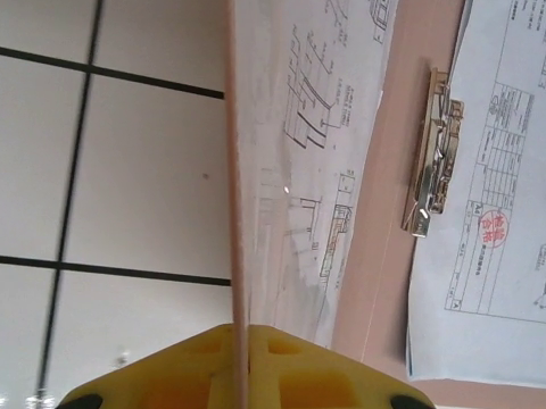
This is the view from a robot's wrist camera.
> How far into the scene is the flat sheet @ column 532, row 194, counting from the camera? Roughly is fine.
31 cm
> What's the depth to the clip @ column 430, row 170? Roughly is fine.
28 cm
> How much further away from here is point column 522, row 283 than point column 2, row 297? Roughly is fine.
10 cm
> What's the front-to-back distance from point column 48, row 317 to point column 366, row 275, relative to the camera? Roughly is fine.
5 cm
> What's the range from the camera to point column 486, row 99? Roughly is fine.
29 cm
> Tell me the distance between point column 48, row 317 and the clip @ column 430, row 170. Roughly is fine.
23 cm
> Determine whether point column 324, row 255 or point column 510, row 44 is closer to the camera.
point column 324, row 255
